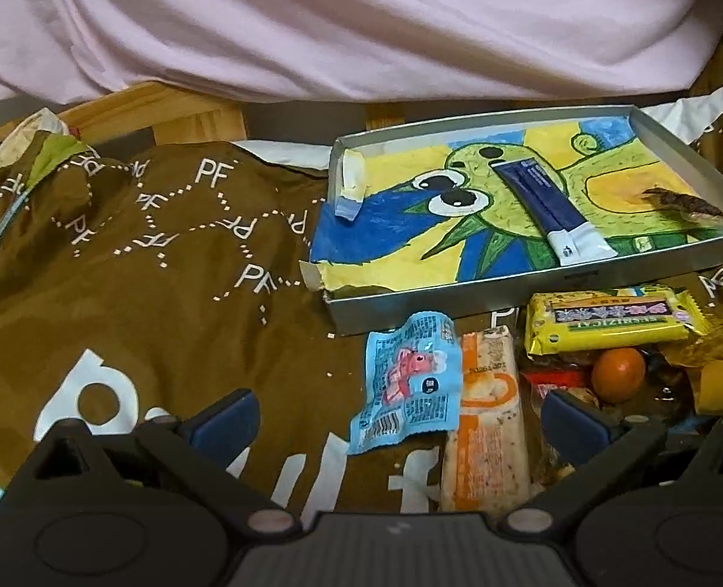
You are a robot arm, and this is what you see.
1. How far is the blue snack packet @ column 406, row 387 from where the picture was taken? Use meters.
0.227
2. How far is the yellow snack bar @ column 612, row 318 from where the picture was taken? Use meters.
0.217
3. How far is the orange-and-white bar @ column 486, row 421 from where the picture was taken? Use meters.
0.189
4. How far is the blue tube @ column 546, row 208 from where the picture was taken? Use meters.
0.341
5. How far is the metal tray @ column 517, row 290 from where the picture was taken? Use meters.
0.268
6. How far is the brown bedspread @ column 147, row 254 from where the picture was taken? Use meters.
0.317
